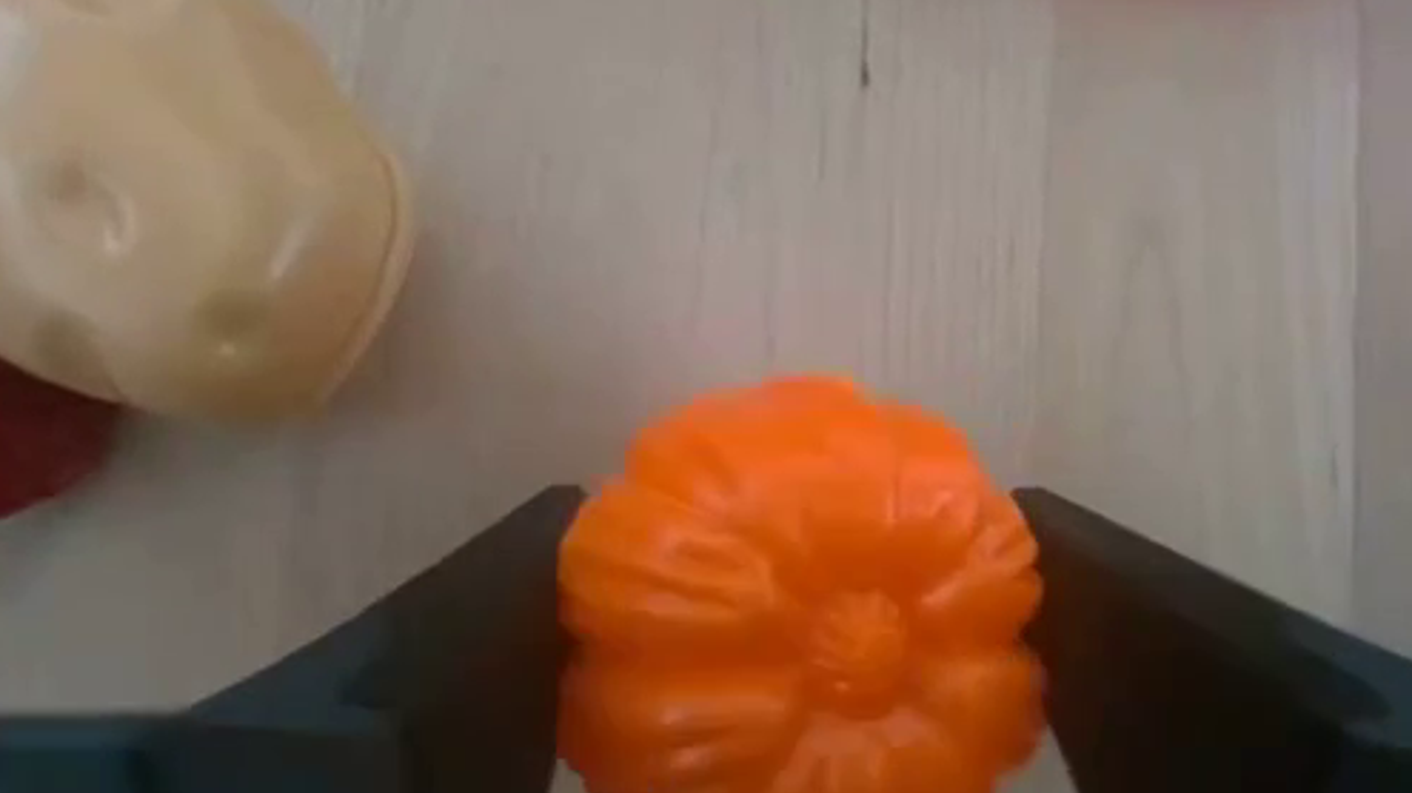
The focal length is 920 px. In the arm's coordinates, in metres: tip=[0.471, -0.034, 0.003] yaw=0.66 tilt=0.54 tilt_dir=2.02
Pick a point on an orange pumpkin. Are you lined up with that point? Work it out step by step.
Orange pumpkin: at (802, 583)
Going straight down, the gripper lands at: (777, 543)
Offset right in the image ~ -0.003 m
Offset up in the image ~ -0.004 m
Image right, in the arm's axes = (cos(yaw), sin(yaw)) = (cos(0.66), sin(0.66)) = (0.790, 0.613)
Image up, in the arm's axes = (-sin(yaw), cos(yaw)) = (-0.613, 0.790)
Move = offset right * image right + offset up * image up = -0.003 * (0.790, 0.613) + (-0.004) * (-0.613, 0.790) = (0.000, -0.005) m
New position = tip + move = (0.471, -0.034) + (0.000, -0.005) = (0.471, -0.039) m
Length of the move = sqrt(0.000**2 + (-0.005)**2) = 0.005 m
Lined up (within 0.02 m)? 0.005 < 0.02, so yes
